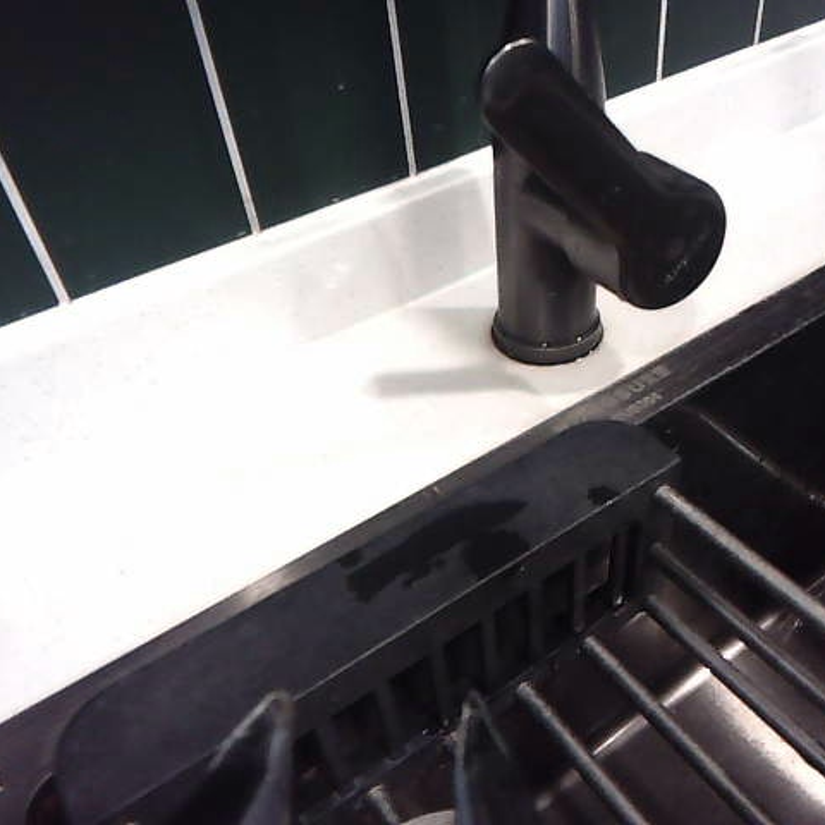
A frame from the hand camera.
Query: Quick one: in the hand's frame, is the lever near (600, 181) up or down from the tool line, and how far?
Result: 31 millimetres up.
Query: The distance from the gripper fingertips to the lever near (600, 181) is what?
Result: 168 millimetres.
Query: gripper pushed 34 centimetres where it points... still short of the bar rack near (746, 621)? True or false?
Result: False.
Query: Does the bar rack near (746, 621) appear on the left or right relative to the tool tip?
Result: Right.
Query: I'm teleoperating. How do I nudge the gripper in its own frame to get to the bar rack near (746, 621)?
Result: 109 millimetres right / 113 millimetres down / 138 millimetres forward.
